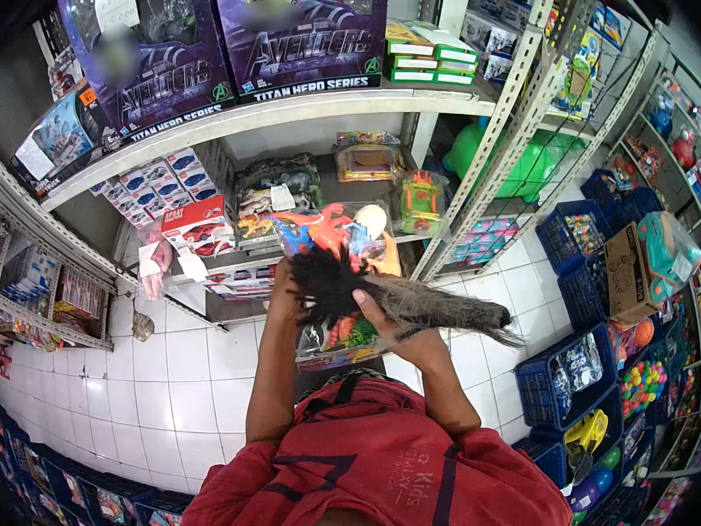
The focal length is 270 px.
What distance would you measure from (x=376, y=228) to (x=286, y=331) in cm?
18.4

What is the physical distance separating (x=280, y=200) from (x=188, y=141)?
12.99 inches

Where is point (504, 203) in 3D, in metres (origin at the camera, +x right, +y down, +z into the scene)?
(0.574, -0.218, 0.865)

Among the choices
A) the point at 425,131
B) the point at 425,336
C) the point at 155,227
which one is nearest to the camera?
the point at 425,336

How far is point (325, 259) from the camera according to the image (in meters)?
0.333

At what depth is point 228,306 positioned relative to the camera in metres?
1.228

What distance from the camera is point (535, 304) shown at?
1505 mm

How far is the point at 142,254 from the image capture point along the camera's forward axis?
2.106 ft

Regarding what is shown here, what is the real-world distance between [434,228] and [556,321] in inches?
58.21

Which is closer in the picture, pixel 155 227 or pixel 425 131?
pixel 155 227

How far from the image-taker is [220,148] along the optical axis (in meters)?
0.739

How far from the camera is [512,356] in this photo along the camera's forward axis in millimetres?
1314

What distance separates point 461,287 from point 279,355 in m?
1.399

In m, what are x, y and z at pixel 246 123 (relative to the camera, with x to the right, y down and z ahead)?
(-0.144, -0.194, 0.318)

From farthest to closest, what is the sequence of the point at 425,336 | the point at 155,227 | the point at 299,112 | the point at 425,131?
1. the point at 425,131
2. the point at 155,227
3. the point at 299,112
4. the point at 425,336

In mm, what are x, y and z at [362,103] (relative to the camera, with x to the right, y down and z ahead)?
(18, -223, 329)

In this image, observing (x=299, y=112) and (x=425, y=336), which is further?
(x=299, y=112)

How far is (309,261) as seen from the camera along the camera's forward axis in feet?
1.073

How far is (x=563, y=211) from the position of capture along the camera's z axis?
1.336 m

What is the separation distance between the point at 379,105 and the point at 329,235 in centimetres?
20.2

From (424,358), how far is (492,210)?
2.720 feet

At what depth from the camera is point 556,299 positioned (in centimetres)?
147.7
